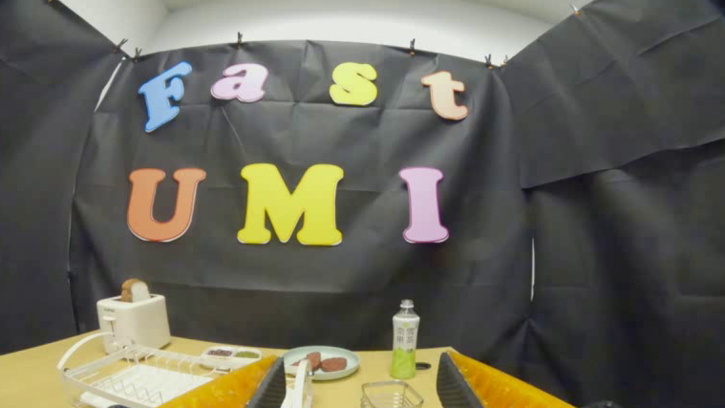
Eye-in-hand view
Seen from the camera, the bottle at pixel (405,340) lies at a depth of 61.7 cm.
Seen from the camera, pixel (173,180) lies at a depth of 96.7 cm.
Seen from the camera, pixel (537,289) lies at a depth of 96.8 cm.
